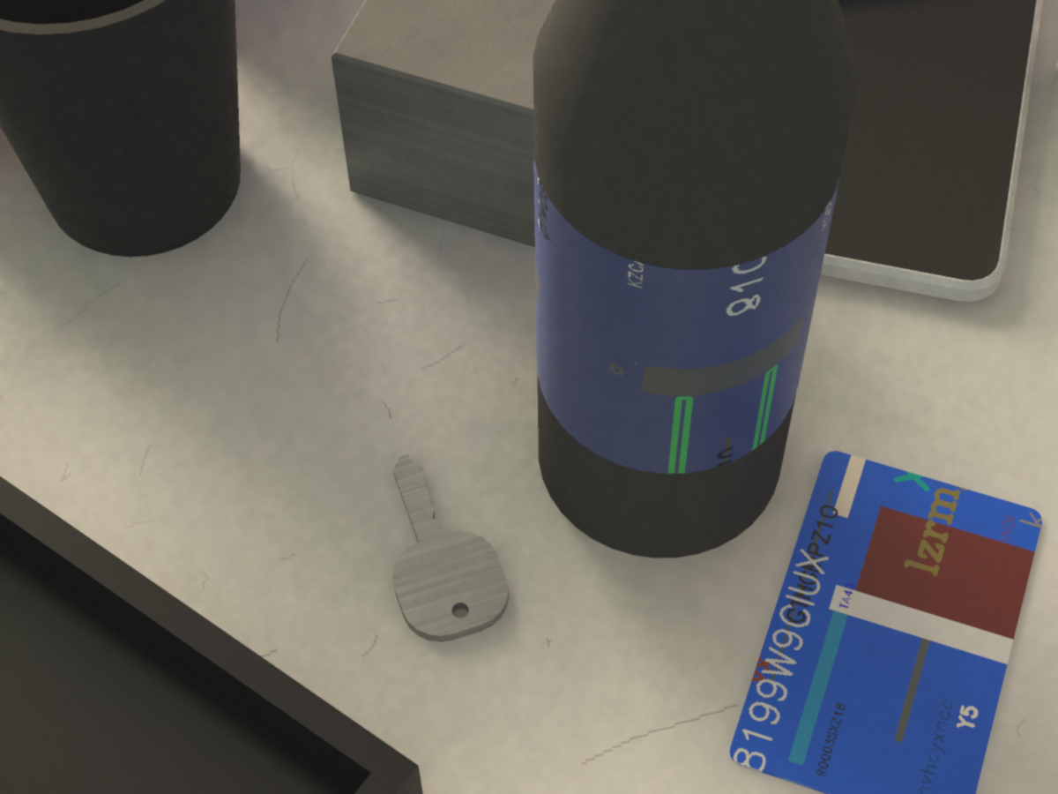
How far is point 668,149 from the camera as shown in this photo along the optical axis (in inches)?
12.92

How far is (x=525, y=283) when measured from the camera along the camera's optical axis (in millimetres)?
493

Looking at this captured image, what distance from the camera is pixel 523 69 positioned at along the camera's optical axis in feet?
1.511

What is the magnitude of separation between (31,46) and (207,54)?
4.5 centimetres

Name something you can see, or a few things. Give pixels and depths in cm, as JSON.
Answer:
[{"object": "key", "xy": [443, 570], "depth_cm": 44.4}]

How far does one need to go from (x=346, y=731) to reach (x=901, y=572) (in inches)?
5.40

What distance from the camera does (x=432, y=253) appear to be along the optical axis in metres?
0.498

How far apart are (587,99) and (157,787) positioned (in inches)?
7.35

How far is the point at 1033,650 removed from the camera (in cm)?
43.5

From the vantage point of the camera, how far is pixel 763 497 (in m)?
0.448

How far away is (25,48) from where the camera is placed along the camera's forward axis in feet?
1.370

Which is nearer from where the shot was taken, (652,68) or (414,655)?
(652,68)

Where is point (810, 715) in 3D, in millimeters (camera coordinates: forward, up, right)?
(426, -72, 64)

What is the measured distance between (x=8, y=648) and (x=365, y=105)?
0.520ft

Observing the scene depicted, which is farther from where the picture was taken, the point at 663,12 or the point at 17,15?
the point at 17,15

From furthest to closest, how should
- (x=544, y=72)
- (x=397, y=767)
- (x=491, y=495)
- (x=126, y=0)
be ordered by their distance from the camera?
1. (x=126, y=0)
2. (x=491, y=495)
3. (x=397, y=767)
4. (x=544, y=72)

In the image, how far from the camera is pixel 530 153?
1.531ft

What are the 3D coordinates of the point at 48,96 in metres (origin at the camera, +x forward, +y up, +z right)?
(0.434, 0.069, -0.111)
